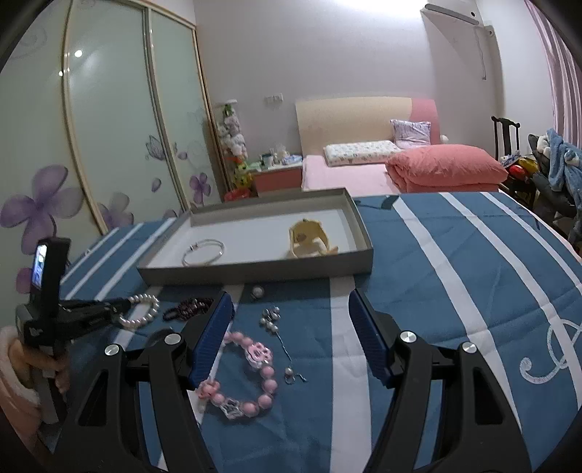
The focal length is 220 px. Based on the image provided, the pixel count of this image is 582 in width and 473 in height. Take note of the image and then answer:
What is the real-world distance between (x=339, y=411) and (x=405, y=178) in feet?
4.091

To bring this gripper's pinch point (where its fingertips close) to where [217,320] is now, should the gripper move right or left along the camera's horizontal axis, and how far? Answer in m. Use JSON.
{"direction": "left", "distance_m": 0.034}

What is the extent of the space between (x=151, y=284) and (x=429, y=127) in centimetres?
243.5

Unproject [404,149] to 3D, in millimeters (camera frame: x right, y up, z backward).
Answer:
(990, 755, -1669)

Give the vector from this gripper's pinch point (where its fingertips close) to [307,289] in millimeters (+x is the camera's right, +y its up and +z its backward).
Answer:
(17, -22, -113)

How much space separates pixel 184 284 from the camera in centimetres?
27.6

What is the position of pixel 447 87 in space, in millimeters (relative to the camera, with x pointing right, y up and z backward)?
(1676, 1585, -1551)

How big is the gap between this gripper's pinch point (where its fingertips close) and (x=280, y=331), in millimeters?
89

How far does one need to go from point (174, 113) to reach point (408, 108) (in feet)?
6.932

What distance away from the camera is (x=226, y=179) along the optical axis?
234.6 cm

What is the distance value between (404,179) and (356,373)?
123.1 centimetres

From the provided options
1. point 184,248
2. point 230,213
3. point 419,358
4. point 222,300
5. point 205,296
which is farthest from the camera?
point 230,213

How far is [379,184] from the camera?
1292mm

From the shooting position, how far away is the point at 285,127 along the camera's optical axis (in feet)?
6.683

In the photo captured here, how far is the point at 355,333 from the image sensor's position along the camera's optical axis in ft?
0.597

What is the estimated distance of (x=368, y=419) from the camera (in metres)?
0.112

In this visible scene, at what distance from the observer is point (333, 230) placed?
1.121 feet

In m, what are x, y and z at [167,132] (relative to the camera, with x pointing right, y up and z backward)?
(-0.894, 0.753, -1.322)

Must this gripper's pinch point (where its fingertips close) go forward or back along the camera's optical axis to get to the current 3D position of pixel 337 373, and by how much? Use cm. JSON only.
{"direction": "forward", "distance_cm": 2.3}

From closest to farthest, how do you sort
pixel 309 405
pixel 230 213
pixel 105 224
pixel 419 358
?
1. pixel 419 358
2. pixel 309 405
3. pixel 230 213
4. pixel 105 224

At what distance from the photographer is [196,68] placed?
1.637 meters

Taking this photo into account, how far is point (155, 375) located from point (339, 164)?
71.35 inches

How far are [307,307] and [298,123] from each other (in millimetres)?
2081

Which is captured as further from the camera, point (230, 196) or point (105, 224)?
point (230, 196)

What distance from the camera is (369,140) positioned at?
193.6 centimetres

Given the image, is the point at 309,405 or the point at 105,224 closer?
the point at 309,405

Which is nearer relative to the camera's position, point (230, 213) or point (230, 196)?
point (230, 213)
